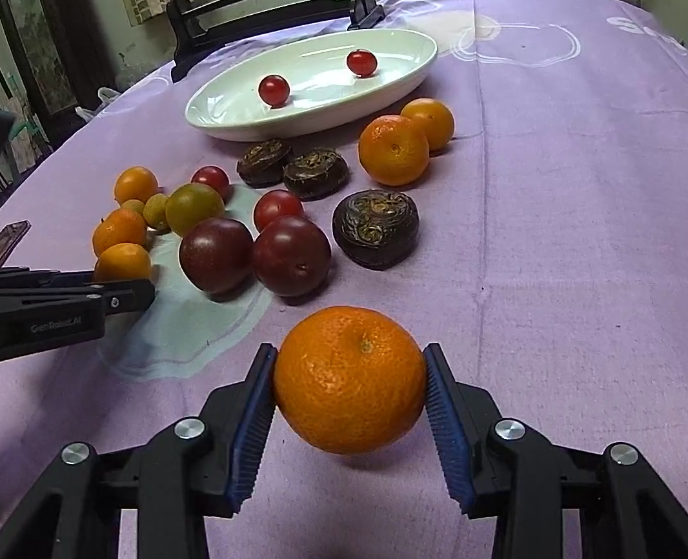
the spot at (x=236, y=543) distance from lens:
12.3 centimetres
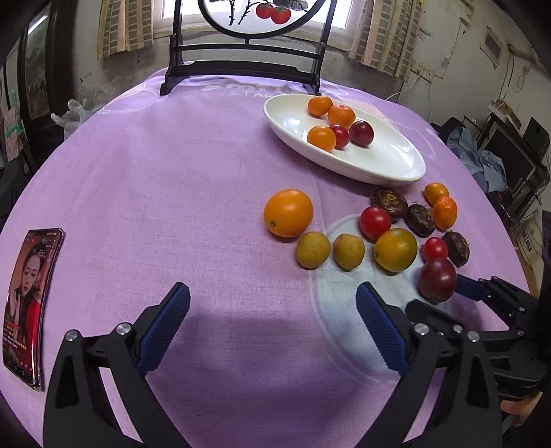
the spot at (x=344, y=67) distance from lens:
83.6 centimetres
